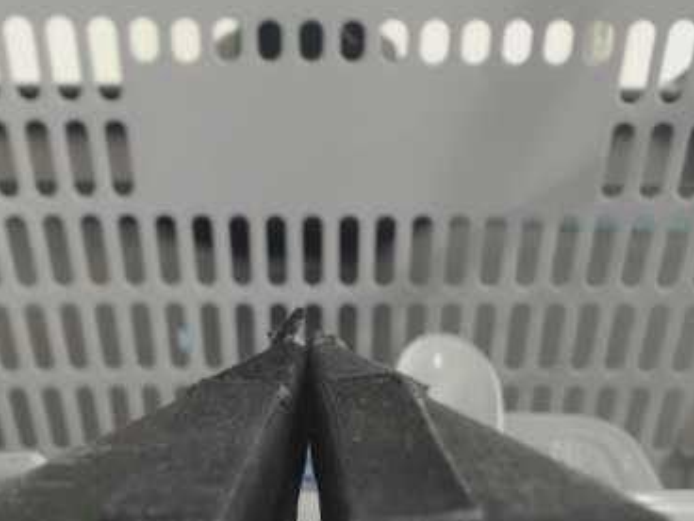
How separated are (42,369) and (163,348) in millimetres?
59

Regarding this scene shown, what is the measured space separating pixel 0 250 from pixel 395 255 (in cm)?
17.7

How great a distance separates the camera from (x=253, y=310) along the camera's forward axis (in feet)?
1.826

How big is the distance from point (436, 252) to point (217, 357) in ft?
0.383

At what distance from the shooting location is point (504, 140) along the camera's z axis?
506 millimetres

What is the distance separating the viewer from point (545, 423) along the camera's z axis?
0.496 m

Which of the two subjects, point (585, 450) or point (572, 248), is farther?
point (572, 248)

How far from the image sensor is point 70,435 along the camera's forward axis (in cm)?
58.5

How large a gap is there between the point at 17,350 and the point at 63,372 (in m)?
0.023

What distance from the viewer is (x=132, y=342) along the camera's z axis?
559 millimetres

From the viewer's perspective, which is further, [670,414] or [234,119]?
[670,414]

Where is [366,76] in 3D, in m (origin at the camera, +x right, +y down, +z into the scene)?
(0.008, -0.074, 0.486)

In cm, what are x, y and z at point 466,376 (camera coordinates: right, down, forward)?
(4.9, 4.7, 48.8)

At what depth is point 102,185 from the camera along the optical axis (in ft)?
1.676

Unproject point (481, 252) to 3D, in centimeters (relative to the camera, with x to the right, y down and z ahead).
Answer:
(6.1, -0.4, 54.3)

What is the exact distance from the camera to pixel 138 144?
49.7cm

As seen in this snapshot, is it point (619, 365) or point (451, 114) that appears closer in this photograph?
point (451, 114)

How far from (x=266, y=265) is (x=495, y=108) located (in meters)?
0.124

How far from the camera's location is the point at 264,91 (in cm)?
48.8

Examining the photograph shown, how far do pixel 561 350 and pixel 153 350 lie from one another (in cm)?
19.1

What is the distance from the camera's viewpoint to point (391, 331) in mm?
560
